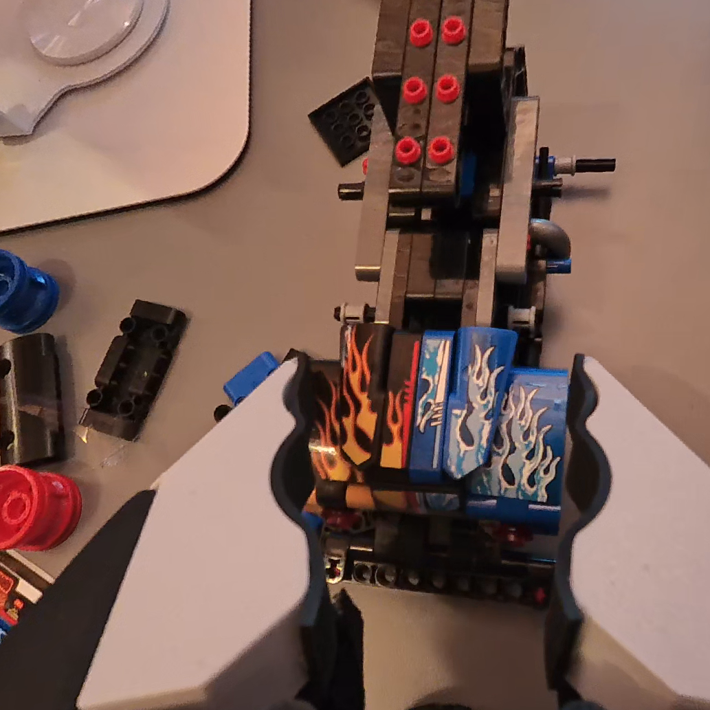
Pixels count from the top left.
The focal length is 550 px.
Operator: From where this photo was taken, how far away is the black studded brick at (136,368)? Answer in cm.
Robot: 24.4
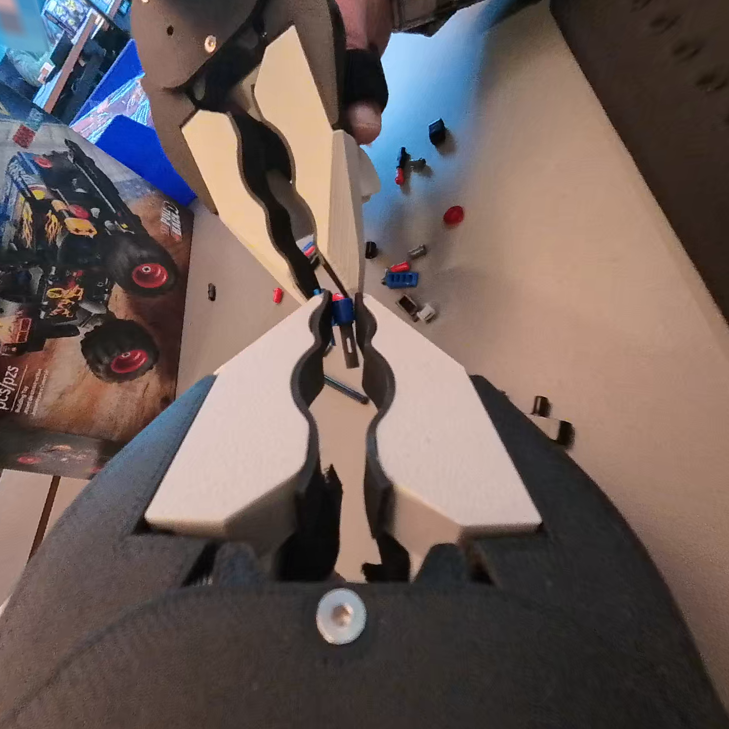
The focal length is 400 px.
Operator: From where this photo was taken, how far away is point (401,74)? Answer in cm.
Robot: 28.8
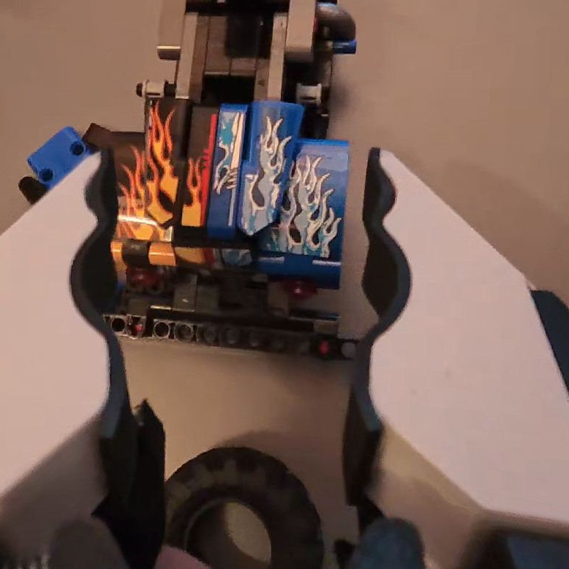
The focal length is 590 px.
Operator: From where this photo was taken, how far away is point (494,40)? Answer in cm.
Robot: 22.3
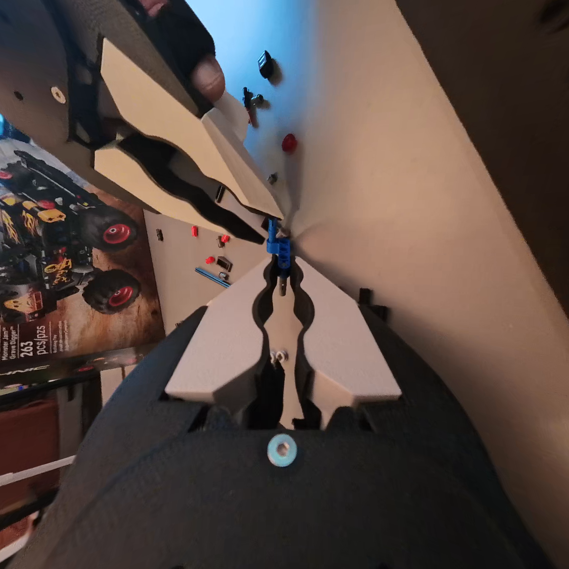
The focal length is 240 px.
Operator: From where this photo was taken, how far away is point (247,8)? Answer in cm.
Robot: 18.8
